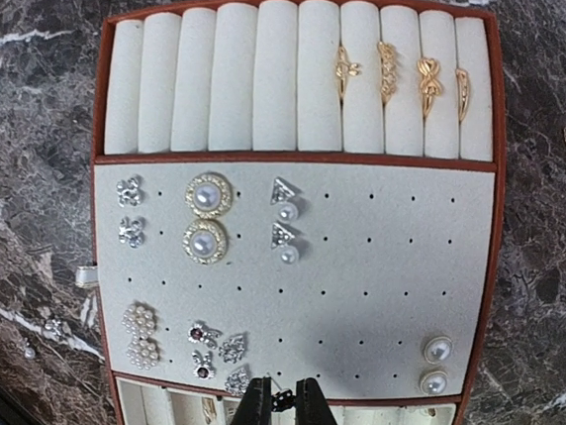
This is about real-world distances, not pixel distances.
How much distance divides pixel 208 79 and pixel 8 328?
0.197 meters

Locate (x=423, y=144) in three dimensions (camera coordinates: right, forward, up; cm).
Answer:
(4.8, 10.8, 2.3)

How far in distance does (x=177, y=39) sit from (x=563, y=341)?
0.746 feet

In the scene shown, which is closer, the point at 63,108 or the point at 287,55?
the point at 287,55

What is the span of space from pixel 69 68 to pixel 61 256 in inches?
3.78

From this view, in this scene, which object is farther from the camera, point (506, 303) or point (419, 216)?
point (506, 303)

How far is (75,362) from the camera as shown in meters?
0.153

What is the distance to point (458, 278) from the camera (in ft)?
0.352

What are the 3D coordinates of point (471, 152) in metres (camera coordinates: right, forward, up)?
(0.066, 0.106, 0.021)

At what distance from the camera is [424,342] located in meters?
0.110

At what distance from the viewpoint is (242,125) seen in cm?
11.2

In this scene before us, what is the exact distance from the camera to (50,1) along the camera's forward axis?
0.451 ft

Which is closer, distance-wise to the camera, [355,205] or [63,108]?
[355,205]

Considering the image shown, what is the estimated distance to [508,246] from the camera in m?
0.126

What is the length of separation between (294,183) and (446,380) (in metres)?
0.093

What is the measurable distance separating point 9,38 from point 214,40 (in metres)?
0.153

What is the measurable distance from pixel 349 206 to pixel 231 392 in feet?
0.271

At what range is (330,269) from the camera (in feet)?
0.365

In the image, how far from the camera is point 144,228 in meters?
0.116

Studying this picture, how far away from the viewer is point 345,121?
0.358ft

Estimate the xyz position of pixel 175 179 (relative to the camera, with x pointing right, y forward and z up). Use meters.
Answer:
(-0.037, 0.113, 0.011)
